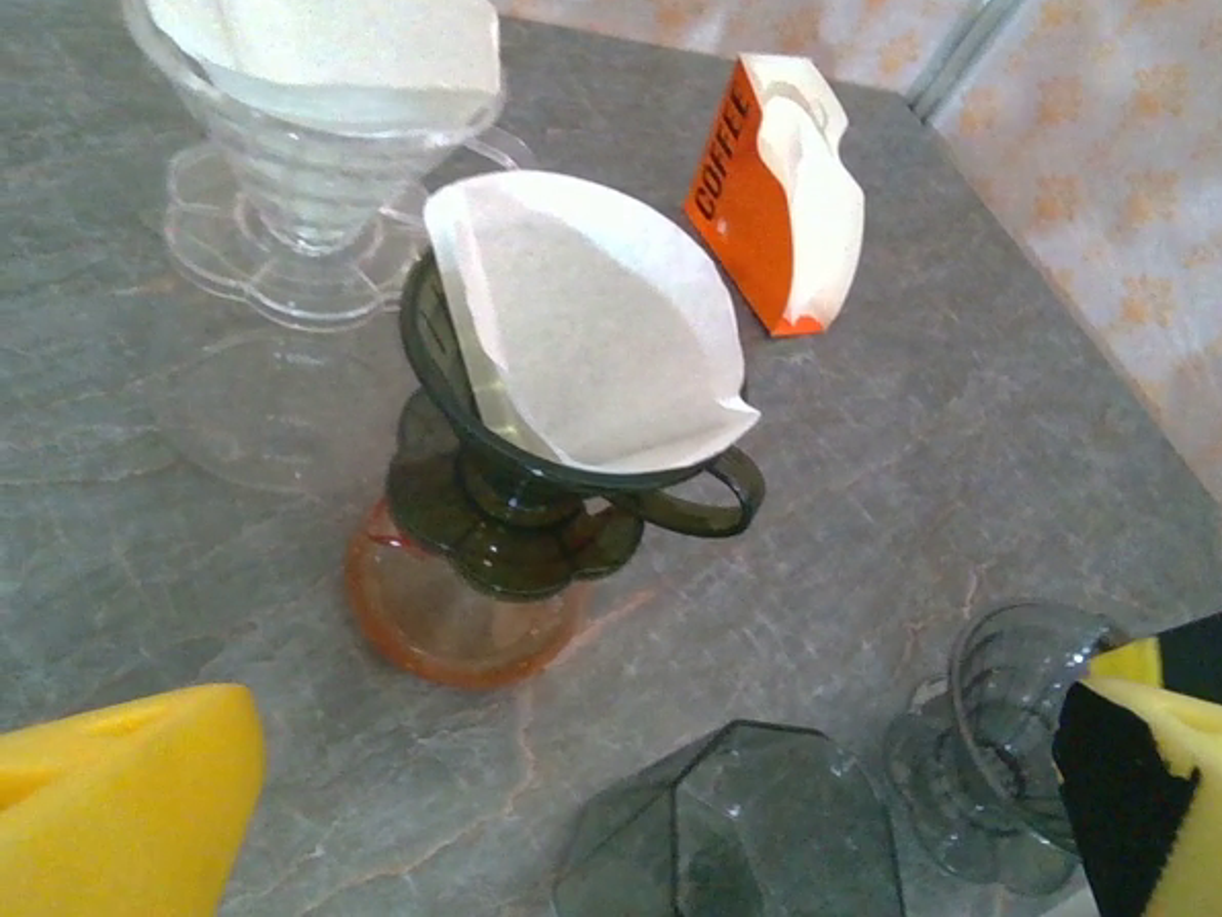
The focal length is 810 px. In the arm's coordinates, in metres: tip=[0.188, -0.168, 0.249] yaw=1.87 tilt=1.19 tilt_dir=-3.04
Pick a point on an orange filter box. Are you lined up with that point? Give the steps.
Orange filter box: pixel (790, 179)
Going straight down, the gripper lands: below the picture
Offset right in the picture ≈ 0.153 m
Offset up in the picture ≈ 0.395 m
Picture right, in the arm's axes = (cos(yaw), sin(yaw)) = (cos(1.87), sin(1.87)) = (-0.295, 0.956)
Picture up, in the arm's axes = (-sin(yaw), cos(yaw)) = (-0.956, -0.295)
Move = offset right × picture right + offset up × picture up = 0.153 × (-0.295, 0.956) + 0.395 × (-0.956, -0.295) = (-0.423, 0.030) m
Goal = tip + move = (0.188, -0.168) + (-0.423, 0.030) = (-0.235, -0.138) m
Length of the move = √((-0.423)² + 0.030²) = 0.424 m
Lined up (within 0.02 m)? 0.424 ≥ 0.02, so no
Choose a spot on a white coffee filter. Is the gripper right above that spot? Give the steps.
White coffee filter: pixel (595, 323)
Going straight down, the gripper lands: below the picture
Offset right in the picture ≈ 0.016 m
Offset up in the picture ≈ 0.155 m
Picture right, in the arm's axes = (cos(yaw), sin(yaw)) = (cos(1.87), sin(1.87)) = (-0.295, 0.956)
Picture up, in the arm's axes = (-sin(yaw), cos(yaw)) = (-0.956, -0.295)
Move = offset right × picture right + offset up × picture up = 0.016 × (-0.295, 0.956) + 0.155 × (-0.956, -0.295) = (-0.153, -0.030) m
Goal = tip + move = (0.188, -0.168) + (-0.153, -0.030) = (0.035, -0.198) m
Length of the move = √((-0.153)² + (-0.030)²) = 0.156 m
Lined up (within 0.02 m)? 0.156 ≥ 0.02, so no
